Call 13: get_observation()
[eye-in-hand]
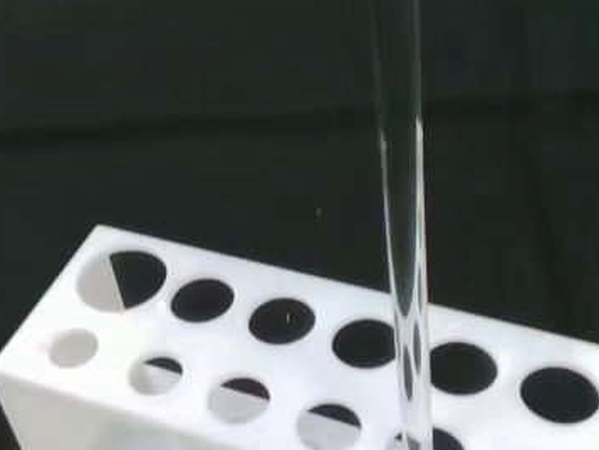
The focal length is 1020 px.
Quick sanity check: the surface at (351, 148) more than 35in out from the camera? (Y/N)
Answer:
N
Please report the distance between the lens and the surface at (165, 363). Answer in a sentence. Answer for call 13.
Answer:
The range from the camera to the surface at (165, 363) is 12.8in.
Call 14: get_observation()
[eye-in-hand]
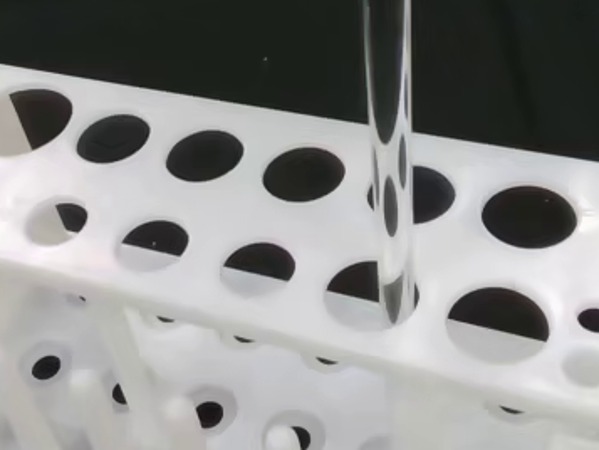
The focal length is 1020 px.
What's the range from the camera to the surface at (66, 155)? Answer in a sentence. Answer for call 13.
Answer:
The surface at (66, 155) sits 21.4in from the camera.
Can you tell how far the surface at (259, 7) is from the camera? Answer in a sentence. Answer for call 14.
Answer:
The surface at (259, 7) is at a depth of 18.1in.
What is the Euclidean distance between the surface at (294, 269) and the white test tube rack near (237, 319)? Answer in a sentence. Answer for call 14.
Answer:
The estimated distance from the white test tube rack near (237, 319) to the surface at (294, 269) is 0.9in.
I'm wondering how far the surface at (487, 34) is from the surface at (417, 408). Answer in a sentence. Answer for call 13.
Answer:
In the real scene, the surface at (417, 408) and the surface at (487, 34) are separated by 14.6in, point to point.
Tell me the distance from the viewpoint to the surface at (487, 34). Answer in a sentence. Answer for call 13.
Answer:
The estimated depth of the surface at (487, 34) from the camera is 23.3in.
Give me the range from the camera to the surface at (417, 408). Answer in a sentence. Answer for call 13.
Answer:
Along the camera's viewing axis, the surface at (417, 408) is 10.4in out.
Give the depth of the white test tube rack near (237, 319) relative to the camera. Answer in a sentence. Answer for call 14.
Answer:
Along the camera's viewing axis, the white test tube rack near (237, 319) is 9.3in out.
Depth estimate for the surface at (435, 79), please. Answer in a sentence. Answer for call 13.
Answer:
The camera sees the surface at (435, 79) at a depth of 22.3in.
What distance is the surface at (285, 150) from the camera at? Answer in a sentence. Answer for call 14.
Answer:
Looking through the camera, the surface at (285, 150) is about 10.8in away.
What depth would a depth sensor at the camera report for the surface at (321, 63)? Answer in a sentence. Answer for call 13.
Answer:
The estimated depth of the surface at (321, 63) from the camera is 23.0in.
